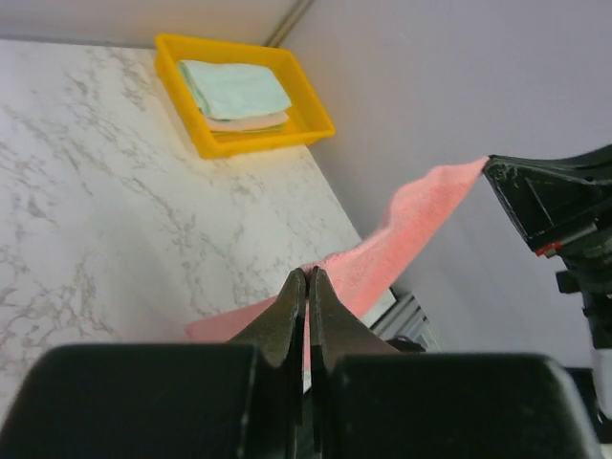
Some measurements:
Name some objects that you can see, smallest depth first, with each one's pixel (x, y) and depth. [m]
- folded light green cloth: [238, 91], 0.780 m
- folded pink cloth: [262, 122], 0.807 m
- yellow plastic bin: [309, 122], 0.942 m

